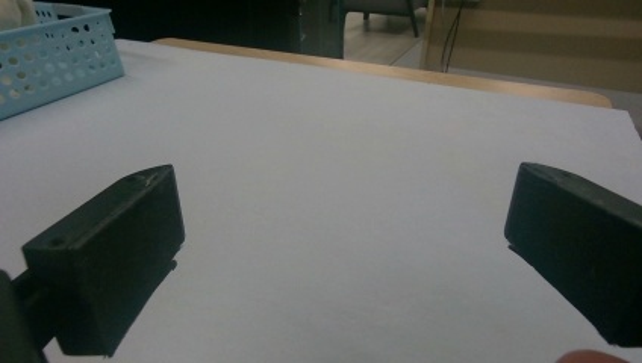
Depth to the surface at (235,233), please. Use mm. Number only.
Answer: 215
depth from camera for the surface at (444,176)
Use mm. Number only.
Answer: 253
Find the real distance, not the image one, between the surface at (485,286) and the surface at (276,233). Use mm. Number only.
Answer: 124
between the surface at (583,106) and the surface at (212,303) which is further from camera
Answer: surface at (583,106)
